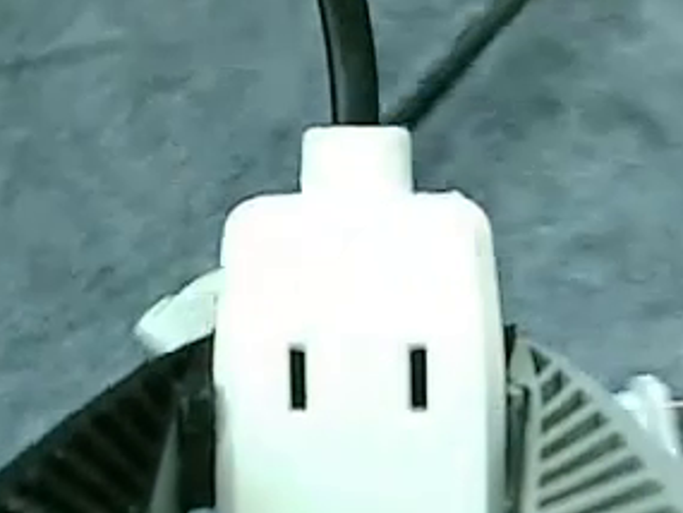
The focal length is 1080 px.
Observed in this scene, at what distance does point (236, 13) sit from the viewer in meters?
0.22

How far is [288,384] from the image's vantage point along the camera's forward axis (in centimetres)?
11.5

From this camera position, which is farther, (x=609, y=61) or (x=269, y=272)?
(x=609, y=61)

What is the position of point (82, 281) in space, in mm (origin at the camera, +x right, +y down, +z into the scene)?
(-55, 5, 226)

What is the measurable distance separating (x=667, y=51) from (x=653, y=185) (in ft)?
0.09

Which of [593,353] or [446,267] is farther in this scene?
[593,353]

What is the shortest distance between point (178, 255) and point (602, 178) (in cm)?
8.8

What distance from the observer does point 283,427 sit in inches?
4.52

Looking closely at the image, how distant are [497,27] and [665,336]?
70 mm

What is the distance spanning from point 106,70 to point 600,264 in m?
0.11

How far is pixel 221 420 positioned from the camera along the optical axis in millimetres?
117

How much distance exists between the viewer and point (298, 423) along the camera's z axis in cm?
11.5

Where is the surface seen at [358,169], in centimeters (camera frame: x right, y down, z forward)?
(0.2, -1.0, 11.7)

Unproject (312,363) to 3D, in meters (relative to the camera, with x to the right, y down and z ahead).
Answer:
(-0.003, 0.011, 0.114)

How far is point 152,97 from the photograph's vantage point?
223 mm

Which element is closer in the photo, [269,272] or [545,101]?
[269,272]

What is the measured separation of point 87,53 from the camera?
0.22m

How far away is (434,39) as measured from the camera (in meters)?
0.22

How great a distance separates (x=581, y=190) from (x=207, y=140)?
7.7cm

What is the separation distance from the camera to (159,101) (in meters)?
0.22

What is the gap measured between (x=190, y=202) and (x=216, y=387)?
111mm
